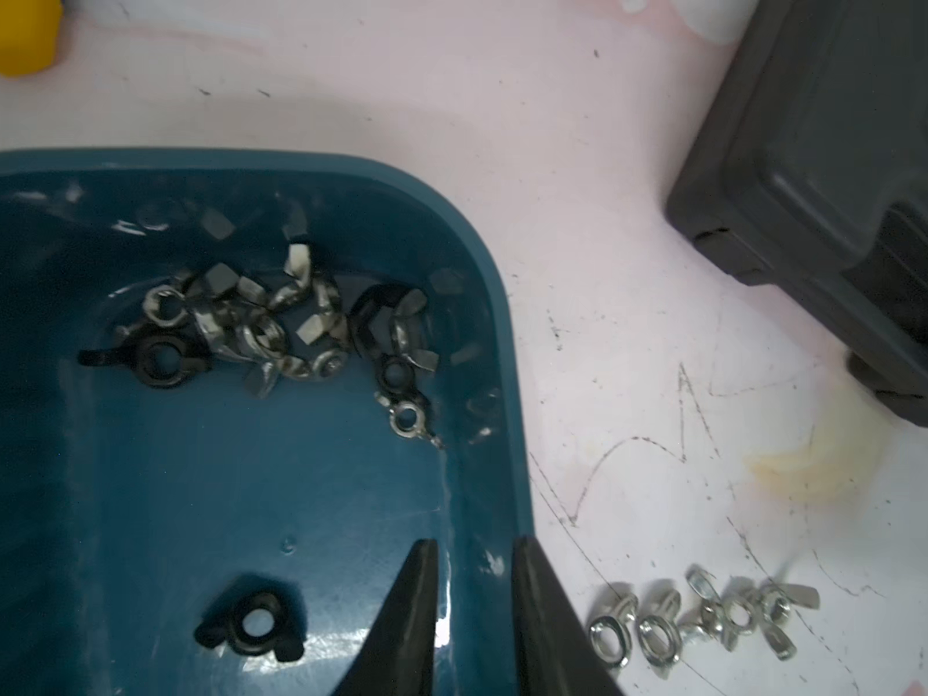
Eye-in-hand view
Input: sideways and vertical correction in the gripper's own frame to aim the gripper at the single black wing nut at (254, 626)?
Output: It's 3.4 inches to the left and 2.8 inches down.
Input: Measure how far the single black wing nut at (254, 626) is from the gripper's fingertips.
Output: 4.5 inches from the fingertips.
